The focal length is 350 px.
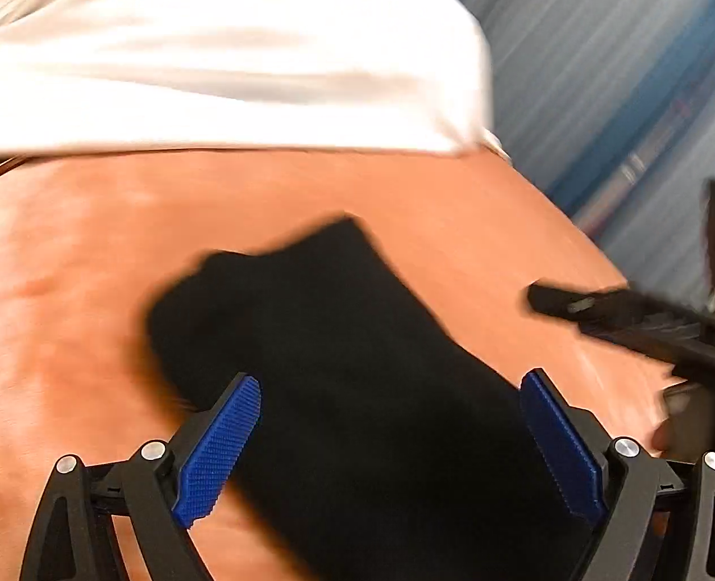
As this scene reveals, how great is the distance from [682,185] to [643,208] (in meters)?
0.29

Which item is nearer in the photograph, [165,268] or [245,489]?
[245,489]

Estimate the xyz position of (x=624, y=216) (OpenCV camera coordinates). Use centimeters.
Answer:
(143.5, -39.5, 148.4)

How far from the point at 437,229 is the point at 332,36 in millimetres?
322

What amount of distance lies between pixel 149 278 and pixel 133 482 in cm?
17.8

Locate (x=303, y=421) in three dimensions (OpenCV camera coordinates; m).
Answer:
(-0.031, 0.074, 0.190)

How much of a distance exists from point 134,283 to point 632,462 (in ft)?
0.85

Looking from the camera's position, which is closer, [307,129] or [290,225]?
[290,225]

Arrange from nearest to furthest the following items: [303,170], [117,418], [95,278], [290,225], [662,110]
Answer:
[117,418] < [95,278] < [290,225] < [303,170] < [662,110]

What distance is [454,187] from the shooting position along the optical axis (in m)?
0.66

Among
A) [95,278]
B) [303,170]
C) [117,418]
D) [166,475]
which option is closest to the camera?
[166,475]

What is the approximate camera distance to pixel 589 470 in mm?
64

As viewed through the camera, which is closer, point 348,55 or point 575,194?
point 348,55

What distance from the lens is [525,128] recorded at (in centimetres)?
167.4

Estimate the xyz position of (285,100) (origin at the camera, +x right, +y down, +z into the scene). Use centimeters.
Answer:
(-10.0, -24.7, 41.1)

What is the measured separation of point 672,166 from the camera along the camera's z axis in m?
1.22

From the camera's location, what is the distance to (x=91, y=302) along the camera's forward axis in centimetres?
17.4

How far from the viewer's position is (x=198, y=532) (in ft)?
0.42

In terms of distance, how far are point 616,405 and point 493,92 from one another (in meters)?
1.90

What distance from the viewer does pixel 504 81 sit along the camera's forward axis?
164.4 centimetres

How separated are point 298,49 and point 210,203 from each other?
260 mm

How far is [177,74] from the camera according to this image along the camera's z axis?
0.30 m

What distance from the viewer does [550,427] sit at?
0.09m
